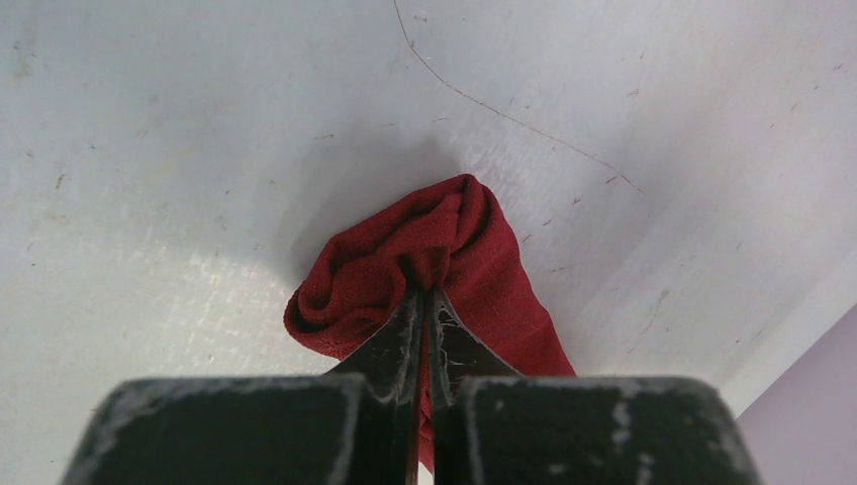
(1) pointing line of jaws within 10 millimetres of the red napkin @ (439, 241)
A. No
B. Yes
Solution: A. No
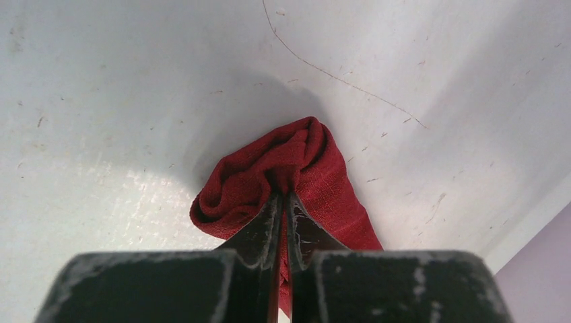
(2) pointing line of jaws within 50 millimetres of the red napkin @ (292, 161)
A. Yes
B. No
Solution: A. Yes
